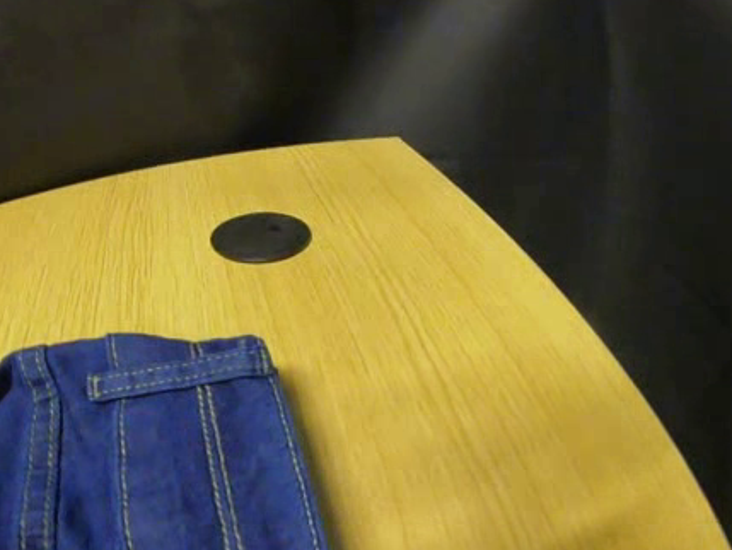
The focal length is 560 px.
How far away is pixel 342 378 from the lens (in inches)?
8.67

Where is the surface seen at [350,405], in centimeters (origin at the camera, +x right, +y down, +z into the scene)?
(-0.5, 5.7, 20.7)

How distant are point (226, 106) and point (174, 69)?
2.21 inches

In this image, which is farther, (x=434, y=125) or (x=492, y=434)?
(x=434, y=125)

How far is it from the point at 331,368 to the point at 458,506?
0.277 feet

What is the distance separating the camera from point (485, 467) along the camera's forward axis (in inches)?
7.35

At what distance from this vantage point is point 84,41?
1.059 ft

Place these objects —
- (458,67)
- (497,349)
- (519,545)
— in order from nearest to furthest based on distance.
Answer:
1. (519,545)
2. (497,349)
3. (458,67)

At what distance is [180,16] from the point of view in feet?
1.12

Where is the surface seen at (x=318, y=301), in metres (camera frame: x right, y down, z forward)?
(-0.023, 0.014, 0.264)

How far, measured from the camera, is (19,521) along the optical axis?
0.405ft

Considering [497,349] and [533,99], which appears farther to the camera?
[533,99]

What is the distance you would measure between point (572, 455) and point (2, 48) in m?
0.43

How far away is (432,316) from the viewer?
0.26m

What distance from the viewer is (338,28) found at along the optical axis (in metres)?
0.40

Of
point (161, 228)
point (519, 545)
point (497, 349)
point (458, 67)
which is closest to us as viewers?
point (519, 545)

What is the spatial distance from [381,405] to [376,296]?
3.00 inches

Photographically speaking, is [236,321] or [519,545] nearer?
[519,545]

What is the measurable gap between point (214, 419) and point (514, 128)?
0.44m

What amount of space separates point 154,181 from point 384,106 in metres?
0.21

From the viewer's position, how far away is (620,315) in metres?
0.59

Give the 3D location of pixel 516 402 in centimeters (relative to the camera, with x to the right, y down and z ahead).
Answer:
(6.4, 5.5, 21.6)

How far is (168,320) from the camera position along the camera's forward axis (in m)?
0.25
